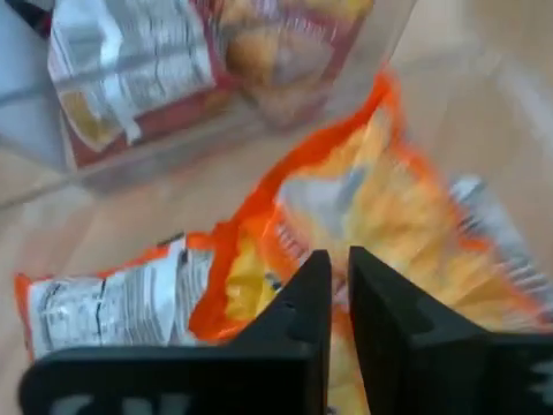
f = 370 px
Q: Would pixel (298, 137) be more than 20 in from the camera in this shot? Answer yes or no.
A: No
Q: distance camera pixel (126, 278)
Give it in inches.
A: Roughly 5.6 in
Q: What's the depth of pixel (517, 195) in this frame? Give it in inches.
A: Roughly 8.5 in
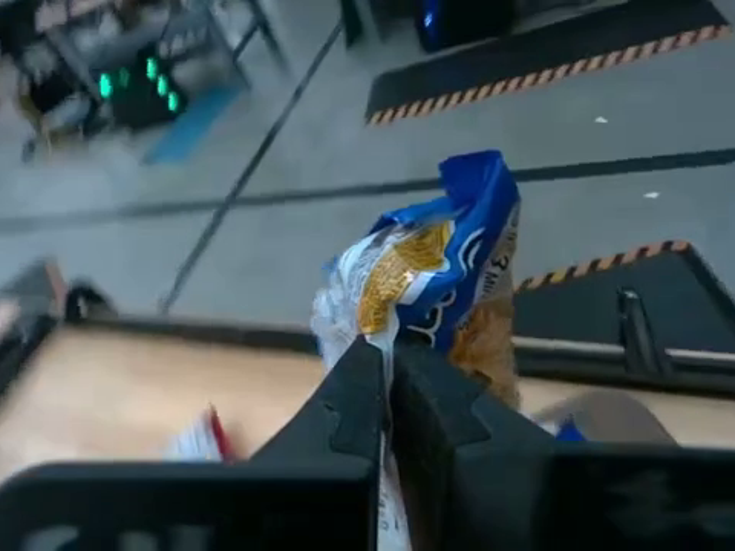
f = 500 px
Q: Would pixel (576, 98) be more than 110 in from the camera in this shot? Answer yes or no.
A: No
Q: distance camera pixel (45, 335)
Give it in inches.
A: Roughly 25.7 in
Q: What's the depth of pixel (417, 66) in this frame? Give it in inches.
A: Roughly 98.4 in
